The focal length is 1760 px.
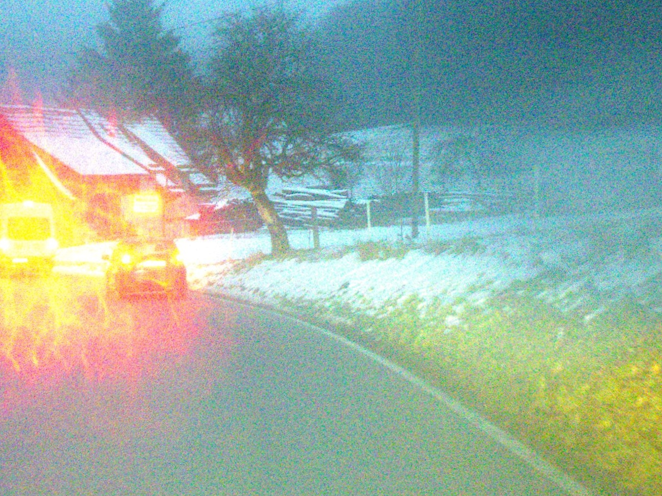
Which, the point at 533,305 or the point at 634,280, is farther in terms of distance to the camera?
the point at 533,305

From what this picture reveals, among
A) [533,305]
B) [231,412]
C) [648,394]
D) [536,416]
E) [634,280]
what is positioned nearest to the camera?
[648,394]

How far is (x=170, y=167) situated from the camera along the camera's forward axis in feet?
197

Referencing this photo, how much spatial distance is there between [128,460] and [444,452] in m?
2.12

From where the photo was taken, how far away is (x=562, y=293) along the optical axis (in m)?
17.6

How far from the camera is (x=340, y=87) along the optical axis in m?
47.2

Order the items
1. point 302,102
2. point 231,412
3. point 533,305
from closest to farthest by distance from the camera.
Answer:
point 231,412 → point 533,305 → point 302,102

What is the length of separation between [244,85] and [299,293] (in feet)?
45.0

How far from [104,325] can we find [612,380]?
48283 millimetres

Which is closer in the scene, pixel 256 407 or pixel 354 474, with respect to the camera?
pixel 354 474

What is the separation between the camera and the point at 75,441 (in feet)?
42.0

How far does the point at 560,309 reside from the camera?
656 inches

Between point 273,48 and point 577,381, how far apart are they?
3460cm

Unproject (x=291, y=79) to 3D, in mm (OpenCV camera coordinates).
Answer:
(-1051, -4441, 46743)

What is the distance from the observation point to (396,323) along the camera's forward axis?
2370 centimetres

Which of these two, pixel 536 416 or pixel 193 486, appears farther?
pixel 536 416

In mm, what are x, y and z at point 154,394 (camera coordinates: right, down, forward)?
(-1639, 1354, 16300)

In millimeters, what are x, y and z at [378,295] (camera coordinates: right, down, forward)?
(764, 764, 28462)

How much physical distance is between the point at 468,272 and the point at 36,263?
38732 mm

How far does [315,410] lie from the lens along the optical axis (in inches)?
571

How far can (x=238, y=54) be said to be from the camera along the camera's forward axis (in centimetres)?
4697

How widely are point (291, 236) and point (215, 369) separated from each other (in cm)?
3077

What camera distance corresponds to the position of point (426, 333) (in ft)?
69.2
